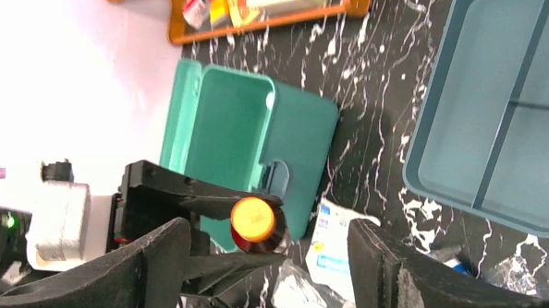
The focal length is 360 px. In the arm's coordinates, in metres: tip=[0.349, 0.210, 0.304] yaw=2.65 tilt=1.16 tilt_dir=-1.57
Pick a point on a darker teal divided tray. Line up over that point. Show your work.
Darker teal divided tray: pixel (495, 151)
Going straight down, the gripper lands at: (482, 213)
Offset right in the picture ≈ 0.008 m
Offset up in the picture ≈ 0.059 m
Picture right, in the arm's axes = (cos(yaw), sin(yaw)) = (cos(2.65), sin(2.65)) = (-0.882, 0.472)
Picture up, in the arm's axes = (-sin(yaw), cos(yaw)) = (-0.472, -0.882)
Move = offset right · picture right + offset up · picture up = 0.008 · (-0.882, 0.472) + 0.059 · (-0.472, -0.882) = (-0.035, -0.048) m
Goal = tip + move = (0.349, 0.210) + (-0.035, -0.048) = (0.314, 0.162) m
Length of the move = √((-0.035)² + (-0.048)²) = 0.059 m
Lined up already (within 0.02 m)? 0.059 ≥ 0.02, so no
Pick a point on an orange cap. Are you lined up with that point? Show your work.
Orange cap: pixel (251, 217)
Going straight down, the gripper lands at: (482, 213)
Offset right in the picture ≈ -0.088 m
Offset up in the picture ≈ -0.001 m
Picture right, in the arm's axes = (cos(yaw), sin(yaw)) = (cos(2.65), sin(2.65)) = (-0.882, 0.472)
Picture up, in the arm's axes = (-sin(yaw), cos(yaw)) = (-0.472, -0.882)
Move = offset right · picture right + offset up · picture up = -0.088 · (-0.882, 0.472) + (-0.001) · (-0.472, -0.882) = (0.078, -0.041) m
Goal = tip + move = (0.349, 0.210) + (0.078, -0.041) = (0.427, 0.169) m
Length of the move = √(0.078² + (-0.041)²) = 0.088 m
Lined up (within 0.02 m)? 0.088 ≥ 0.02, so no
